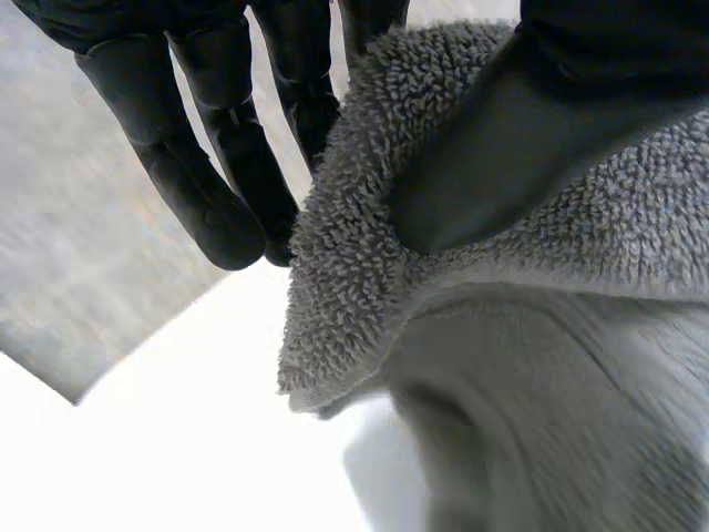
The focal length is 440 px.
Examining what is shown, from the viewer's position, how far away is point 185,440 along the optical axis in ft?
1.17

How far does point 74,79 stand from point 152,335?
1.141ft

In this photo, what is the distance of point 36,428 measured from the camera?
515 millimetres

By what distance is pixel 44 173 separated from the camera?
53.8 centimetres

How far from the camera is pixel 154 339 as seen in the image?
0.61 metres

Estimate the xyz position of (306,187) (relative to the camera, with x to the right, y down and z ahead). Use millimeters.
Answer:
(-74, -123, 654)

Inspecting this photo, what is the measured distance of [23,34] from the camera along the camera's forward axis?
1.620 feet

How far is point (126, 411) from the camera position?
472 millimetres

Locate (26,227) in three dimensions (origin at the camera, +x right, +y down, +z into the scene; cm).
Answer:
(-41.9, -5.3, 54.7)

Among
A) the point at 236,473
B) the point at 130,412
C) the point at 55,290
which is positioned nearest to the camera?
the point at 236,473

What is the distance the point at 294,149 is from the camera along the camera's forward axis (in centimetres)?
63.0

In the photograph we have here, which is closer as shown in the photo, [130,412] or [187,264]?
[130,412]

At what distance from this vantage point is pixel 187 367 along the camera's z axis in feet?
1.52

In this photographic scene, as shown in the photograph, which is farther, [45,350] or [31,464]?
[45,350]

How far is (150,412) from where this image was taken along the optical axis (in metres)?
0.43

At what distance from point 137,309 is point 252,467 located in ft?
1.31

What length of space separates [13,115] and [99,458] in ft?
1.34

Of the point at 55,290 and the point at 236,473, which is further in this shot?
the point at 55,290

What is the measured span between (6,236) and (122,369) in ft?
0.73

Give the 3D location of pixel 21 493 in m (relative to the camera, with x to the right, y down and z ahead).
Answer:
(-0.340, 0.228, 0.440)

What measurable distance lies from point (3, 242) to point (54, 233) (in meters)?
0.06

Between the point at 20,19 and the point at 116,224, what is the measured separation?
0.811 ft

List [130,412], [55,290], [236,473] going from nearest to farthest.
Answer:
[236,473] → [130,412] → [55,290]
